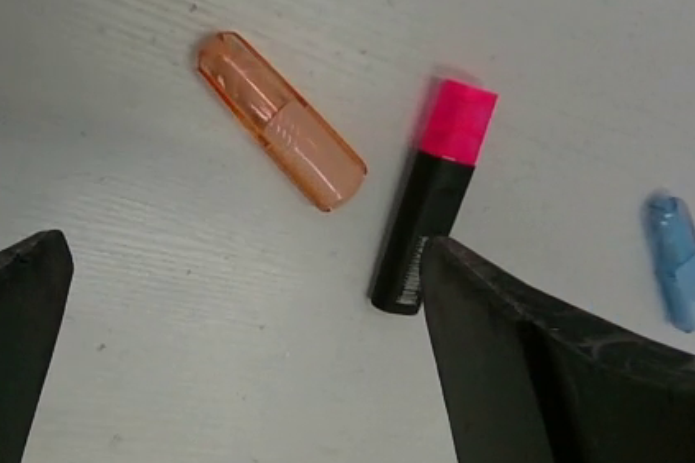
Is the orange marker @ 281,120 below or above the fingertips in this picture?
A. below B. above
B.

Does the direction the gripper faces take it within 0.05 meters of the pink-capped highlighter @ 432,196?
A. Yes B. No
B.

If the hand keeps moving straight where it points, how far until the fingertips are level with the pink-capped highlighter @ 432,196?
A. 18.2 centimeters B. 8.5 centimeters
B.

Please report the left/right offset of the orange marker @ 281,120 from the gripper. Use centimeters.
1.1 centimeters right.

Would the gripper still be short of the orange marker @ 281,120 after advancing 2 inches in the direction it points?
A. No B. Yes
B.

